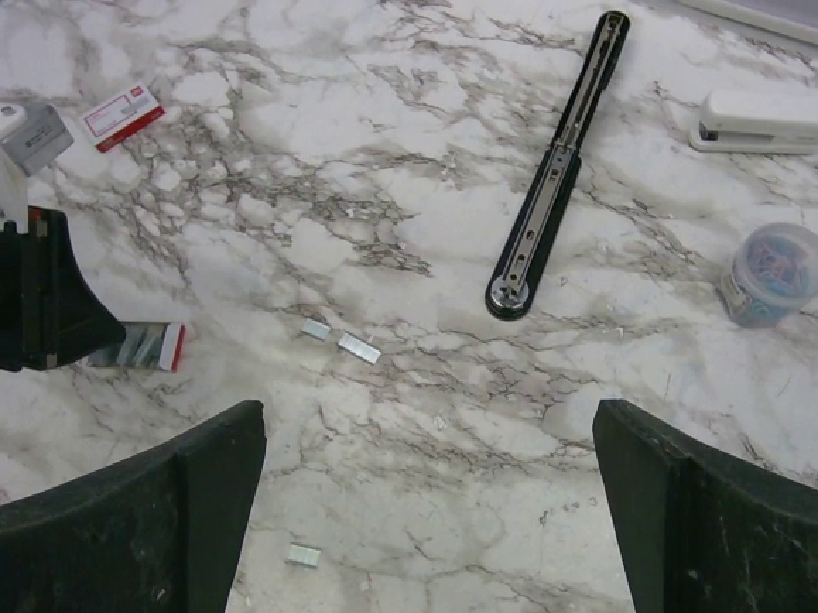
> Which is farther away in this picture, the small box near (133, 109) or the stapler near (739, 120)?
The small box
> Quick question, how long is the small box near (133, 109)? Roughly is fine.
0.07 m
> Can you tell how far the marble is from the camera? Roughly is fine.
0.48 m
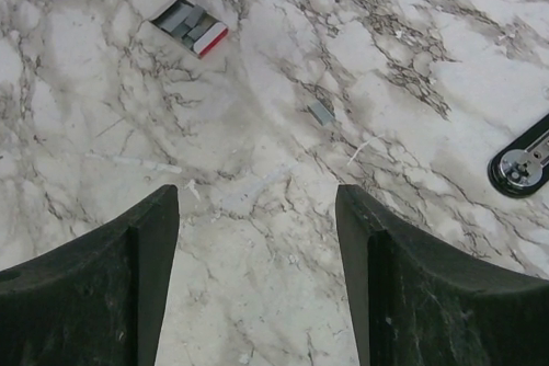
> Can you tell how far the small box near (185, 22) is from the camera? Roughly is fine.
0.41 m
